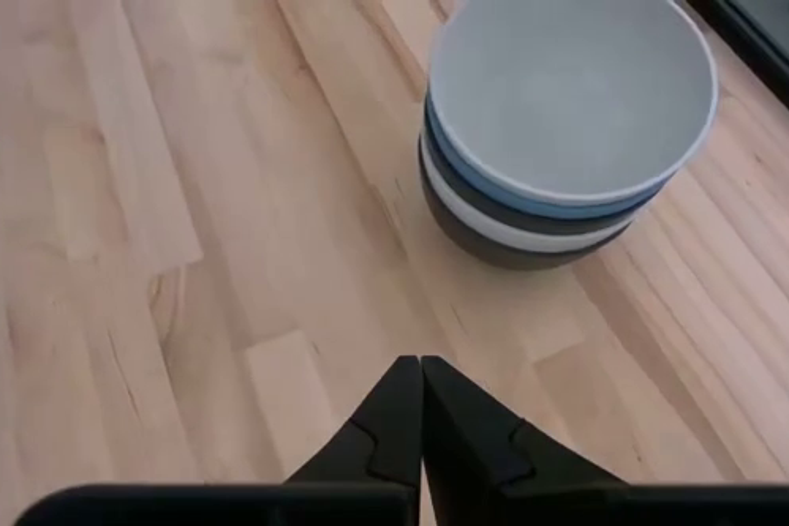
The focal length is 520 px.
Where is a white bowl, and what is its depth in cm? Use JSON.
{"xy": [576, 84], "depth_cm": 29.5}
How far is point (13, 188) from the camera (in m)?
0.394
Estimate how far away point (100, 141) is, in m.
0.415
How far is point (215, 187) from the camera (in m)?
0.401
